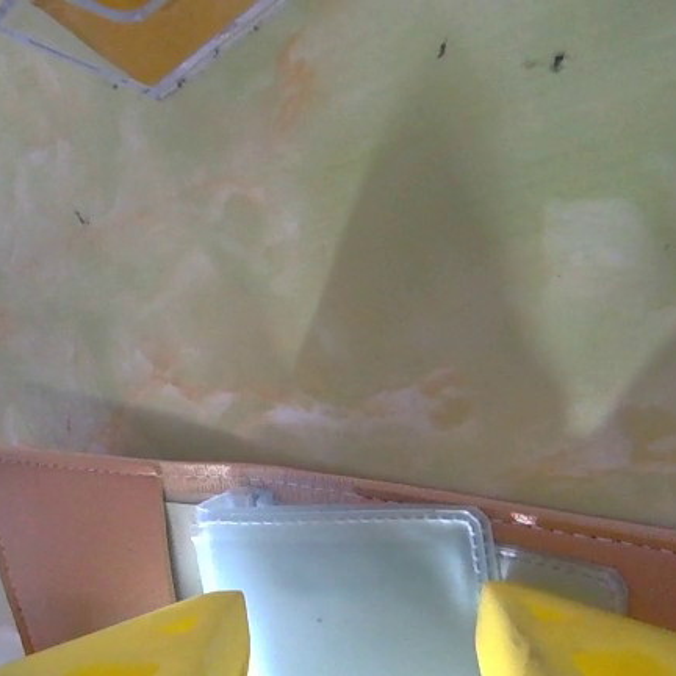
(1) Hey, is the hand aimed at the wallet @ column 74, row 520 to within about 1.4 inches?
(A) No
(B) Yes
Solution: A
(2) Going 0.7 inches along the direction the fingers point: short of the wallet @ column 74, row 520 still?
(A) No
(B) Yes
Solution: B
